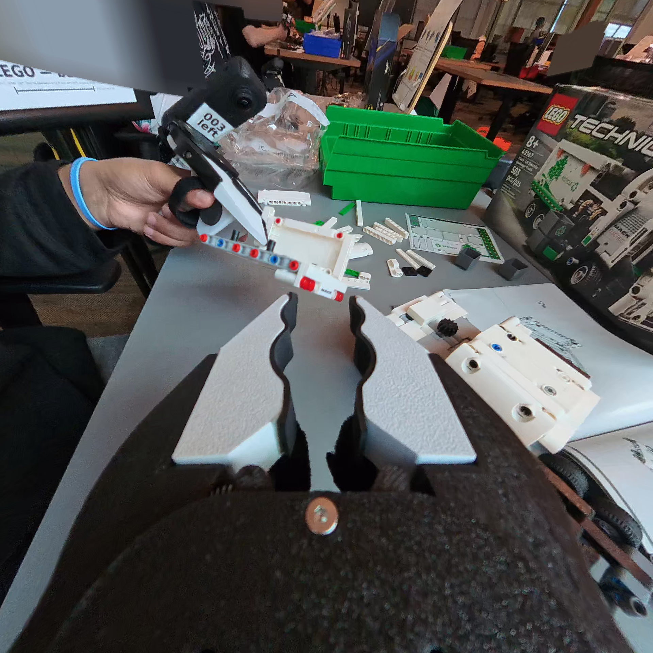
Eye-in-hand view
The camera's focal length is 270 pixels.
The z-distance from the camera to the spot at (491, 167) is forty-six centimetres.
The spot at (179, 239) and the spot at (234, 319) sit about eleven centimetres from each other.
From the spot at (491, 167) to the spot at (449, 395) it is fifty-four centimetres.
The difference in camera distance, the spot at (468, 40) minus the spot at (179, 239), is three hundred eighty-two centimetres.
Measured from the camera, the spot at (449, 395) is eight centimetres away.
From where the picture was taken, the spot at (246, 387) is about eight centimetres away.
